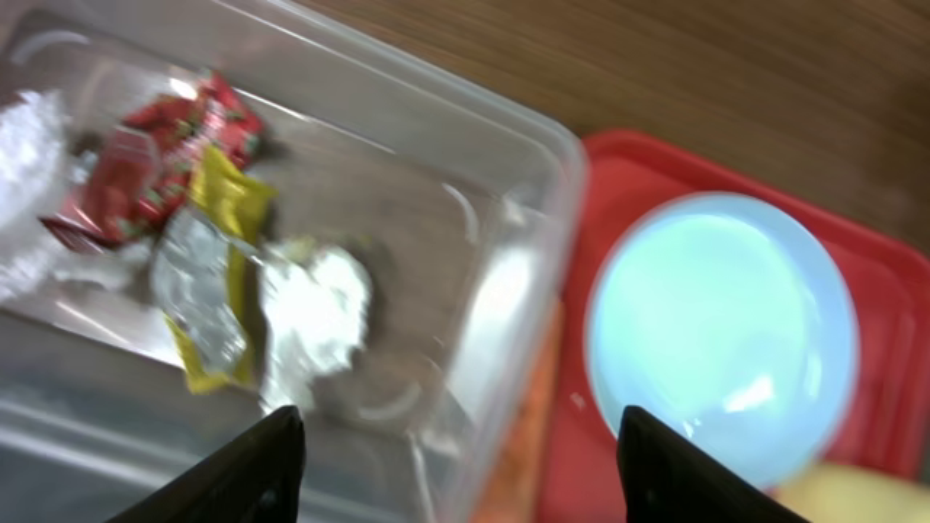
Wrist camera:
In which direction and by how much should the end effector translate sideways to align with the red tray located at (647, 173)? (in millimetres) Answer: Something like 119 mm to the right.
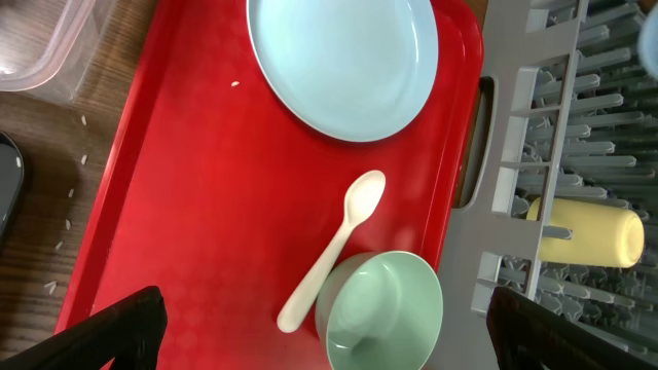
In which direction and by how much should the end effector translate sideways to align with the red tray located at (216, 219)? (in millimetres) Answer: Something like 85 mm to the left.
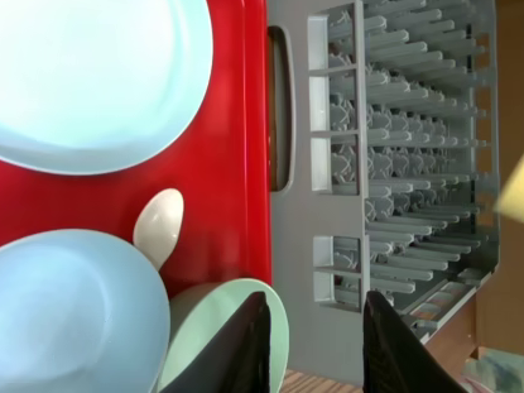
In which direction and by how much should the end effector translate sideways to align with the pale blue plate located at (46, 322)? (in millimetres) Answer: Something like 153 mm to the left.
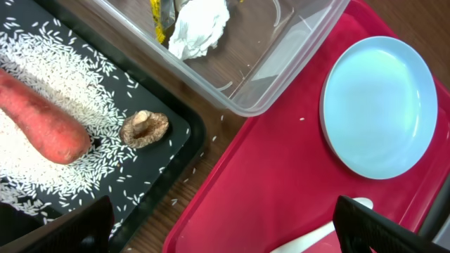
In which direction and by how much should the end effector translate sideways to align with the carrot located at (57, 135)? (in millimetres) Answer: Something like 138 mm to the left.
